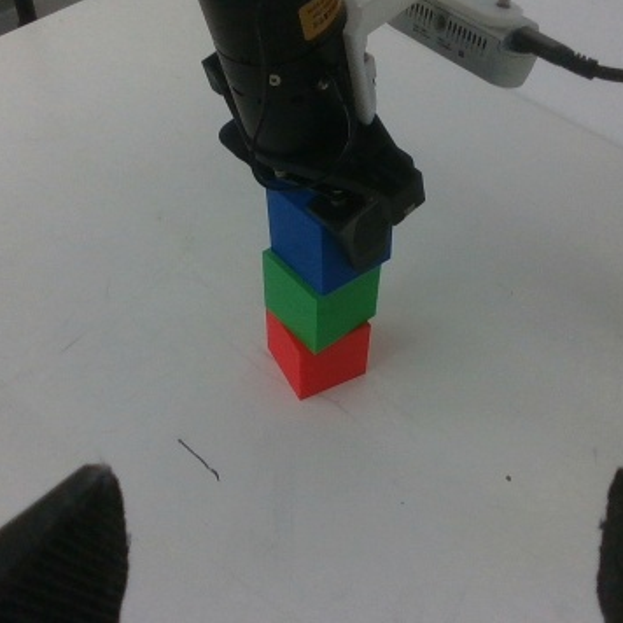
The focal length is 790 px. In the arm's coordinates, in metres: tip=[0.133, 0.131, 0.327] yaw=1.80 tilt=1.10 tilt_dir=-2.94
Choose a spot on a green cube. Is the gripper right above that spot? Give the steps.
Green cube: at (315, 315)
Going straight down, the gripper lands: below the image
Offset right in the image: about -0.002 m
Offset up in the image: about 0.239 m
Image right, in the arm's axes = (cos(yaw), sin(yaw)) = (cos(1.80), sin(1.80)) = (-0.227, 0.974)
Image up, in the arm's axes = (-sin(yaw), cos(yaw)) = (-0.974, -0.227)
Move = offset right * image right + offset up * image up = -0.002 * (-0.227, 0.974) + 0.239 * (-0.974, -0.227) = (-0.232, -0.056) m
Target = tip + move = (0.133, 0.131) + (-0.232, -0.056) = (-0.099, 0.075) m
Length of the move = sqrt((-0.232)^2 + (-0.056)^2) = 0.239 m
Lined up (within 0.02 m)? 0.239 >= 0.02, so no
